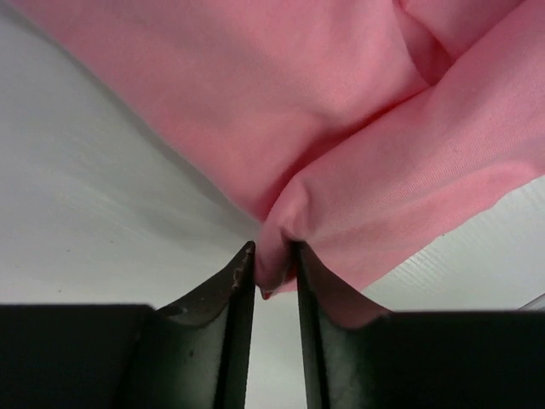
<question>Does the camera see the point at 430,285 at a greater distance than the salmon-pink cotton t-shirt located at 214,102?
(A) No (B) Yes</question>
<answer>(B)</answer>
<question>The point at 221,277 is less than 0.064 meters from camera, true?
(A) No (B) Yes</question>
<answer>(A)</answer>
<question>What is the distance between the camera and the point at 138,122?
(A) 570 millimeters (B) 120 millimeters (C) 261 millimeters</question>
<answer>(B)</answer>
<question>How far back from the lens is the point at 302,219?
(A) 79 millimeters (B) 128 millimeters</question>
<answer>(B)</answer>
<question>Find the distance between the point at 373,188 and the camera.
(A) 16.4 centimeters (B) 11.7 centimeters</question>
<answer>(B)</answer>
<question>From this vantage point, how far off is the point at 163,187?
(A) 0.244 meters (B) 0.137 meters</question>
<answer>(B)</answer>
